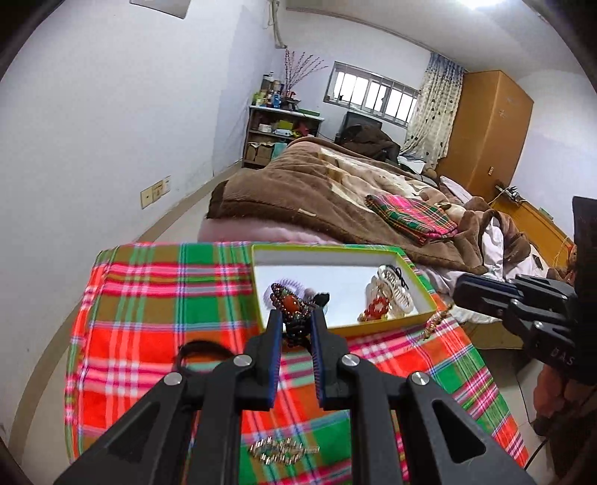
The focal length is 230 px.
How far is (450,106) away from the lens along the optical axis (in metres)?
1.72

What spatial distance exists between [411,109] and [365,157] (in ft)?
4.15

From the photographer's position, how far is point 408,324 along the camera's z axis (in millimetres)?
305

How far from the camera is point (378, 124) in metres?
2.14

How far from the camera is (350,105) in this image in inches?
84.57

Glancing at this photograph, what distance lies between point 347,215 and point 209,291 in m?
0.47

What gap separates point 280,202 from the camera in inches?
19.66

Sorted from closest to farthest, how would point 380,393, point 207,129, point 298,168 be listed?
point 380,393 → point 298,168 → point 207,129

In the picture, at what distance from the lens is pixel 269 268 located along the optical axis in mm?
352

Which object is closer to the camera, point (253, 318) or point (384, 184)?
point (253, 318)

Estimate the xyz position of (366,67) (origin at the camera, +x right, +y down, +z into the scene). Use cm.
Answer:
(79.2, -211.0, 180.8)

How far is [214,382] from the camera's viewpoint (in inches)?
2.59

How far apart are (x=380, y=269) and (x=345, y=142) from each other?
7.005 feet

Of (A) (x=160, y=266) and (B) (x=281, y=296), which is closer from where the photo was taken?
(B) (x=281, y=296)

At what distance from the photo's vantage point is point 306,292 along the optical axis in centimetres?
30.3

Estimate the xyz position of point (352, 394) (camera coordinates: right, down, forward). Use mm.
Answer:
(19, 46, 66)

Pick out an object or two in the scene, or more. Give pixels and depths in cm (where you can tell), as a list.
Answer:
- plaid-covered table (149, 305): 24.4 cm
- silver-gold chain (283, 449)
- orange stone (290, 306): 13.2 cm
- brown blanket (317, 186): 65.8 cm
- box (421, 289): 35.1 cm

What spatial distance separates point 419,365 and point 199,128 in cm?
154.6
